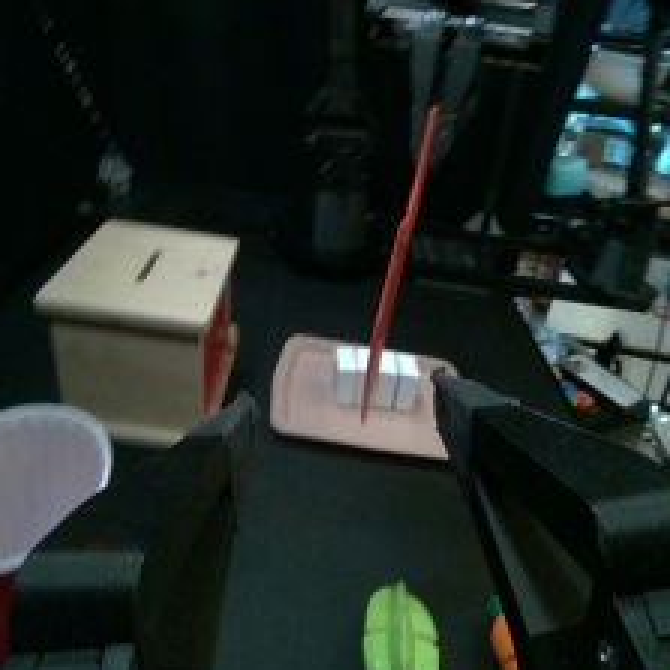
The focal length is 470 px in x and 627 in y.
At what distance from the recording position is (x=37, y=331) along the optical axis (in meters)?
0.562

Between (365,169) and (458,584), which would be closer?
(458,584)

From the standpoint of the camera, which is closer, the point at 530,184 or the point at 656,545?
the point at 656,545

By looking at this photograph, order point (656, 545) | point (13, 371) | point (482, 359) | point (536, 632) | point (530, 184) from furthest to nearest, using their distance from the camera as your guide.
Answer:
point (530, 184), point (482, 359), point (13, 371), point (536, 632), point (656, 545)

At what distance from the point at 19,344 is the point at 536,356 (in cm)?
70.3

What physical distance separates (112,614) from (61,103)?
0.867 m

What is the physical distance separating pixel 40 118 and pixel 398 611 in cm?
73.1

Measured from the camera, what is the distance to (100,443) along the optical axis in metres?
0.294

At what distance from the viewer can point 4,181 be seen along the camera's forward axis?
63.6 centimetres

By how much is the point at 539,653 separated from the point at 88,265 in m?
0.465

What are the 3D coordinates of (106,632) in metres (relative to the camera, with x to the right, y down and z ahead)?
(-0.034, 0.033, 0.069)

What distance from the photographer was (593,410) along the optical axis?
3.828 ft

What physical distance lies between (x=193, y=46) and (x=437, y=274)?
0.552 m

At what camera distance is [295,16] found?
854 millimetres

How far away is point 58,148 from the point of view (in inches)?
29.95

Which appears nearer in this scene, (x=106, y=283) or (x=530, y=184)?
(x=106, y=283)

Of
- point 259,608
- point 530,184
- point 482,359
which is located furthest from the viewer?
point 530,184

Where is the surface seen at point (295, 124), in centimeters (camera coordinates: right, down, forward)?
(-7.7, -31.3, 93.3)

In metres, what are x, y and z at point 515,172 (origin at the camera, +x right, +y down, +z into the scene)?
(0.387, -0.261, 1.003)

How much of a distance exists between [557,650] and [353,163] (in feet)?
2.395

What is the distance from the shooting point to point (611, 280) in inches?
38.36

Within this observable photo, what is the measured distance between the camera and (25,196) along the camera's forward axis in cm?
68.3

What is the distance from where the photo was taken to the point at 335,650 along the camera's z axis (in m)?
0.346
